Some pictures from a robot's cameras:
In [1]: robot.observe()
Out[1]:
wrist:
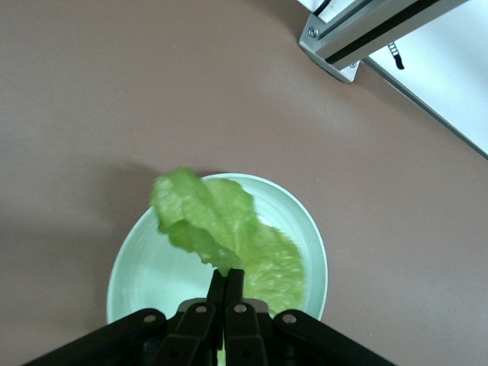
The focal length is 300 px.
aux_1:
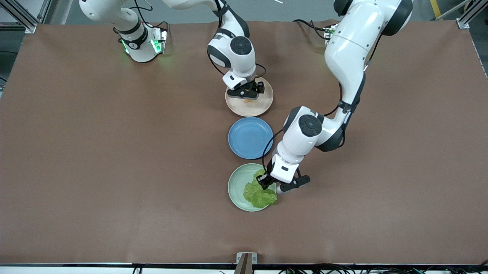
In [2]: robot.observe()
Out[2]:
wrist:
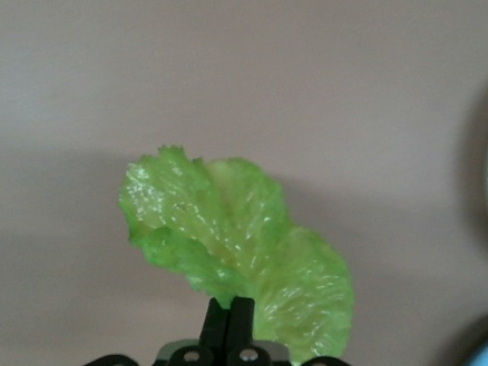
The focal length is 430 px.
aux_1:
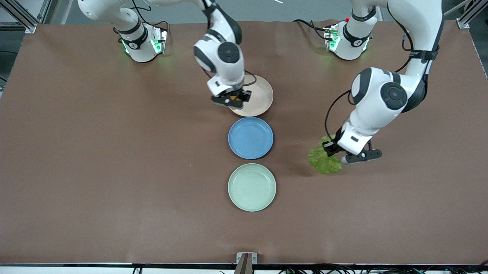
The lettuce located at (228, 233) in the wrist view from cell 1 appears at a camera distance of 16.3 centimeters.
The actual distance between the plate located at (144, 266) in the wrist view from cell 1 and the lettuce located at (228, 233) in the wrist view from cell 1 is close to 11.1 centimeters.
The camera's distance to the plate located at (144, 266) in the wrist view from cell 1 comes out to 23.8 centimeters.
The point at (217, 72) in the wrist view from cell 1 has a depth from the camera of 27.8 centimeters.
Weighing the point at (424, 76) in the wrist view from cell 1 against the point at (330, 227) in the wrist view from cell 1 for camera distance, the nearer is the point at (330, 227) in the wrist view from cell 1.
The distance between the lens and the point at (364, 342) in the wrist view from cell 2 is 34.5 centimeters.
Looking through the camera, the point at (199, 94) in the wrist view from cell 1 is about 27.1 centimeters away.
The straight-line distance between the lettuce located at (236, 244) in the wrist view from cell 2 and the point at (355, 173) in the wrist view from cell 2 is 19.5 centimeters.
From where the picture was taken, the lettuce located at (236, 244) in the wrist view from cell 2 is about 16.3 centimeters away.
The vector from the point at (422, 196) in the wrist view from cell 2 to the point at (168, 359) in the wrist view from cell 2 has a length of 27.5 centimeters.
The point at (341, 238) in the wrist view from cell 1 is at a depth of 33.3 centimeters.
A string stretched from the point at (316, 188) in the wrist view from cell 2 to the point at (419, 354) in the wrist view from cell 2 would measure 16.4 centimeters.
